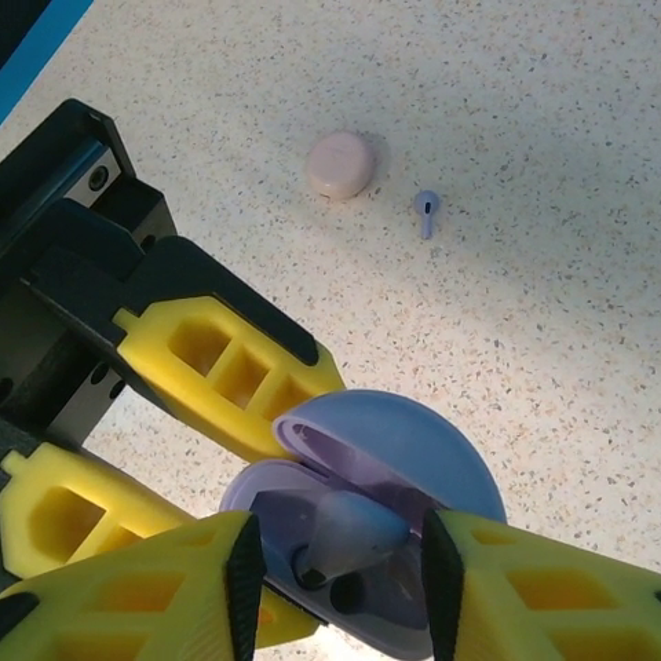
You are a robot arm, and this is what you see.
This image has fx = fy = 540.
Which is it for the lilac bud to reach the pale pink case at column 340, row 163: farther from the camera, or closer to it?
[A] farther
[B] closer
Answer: A
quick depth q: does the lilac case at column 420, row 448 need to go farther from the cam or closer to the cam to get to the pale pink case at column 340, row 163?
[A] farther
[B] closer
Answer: A
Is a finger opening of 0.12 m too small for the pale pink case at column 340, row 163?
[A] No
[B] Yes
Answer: A
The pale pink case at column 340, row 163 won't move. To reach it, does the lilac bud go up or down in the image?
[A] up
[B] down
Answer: A
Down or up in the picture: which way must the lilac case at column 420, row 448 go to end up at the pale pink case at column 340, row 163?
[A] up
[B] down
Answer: A
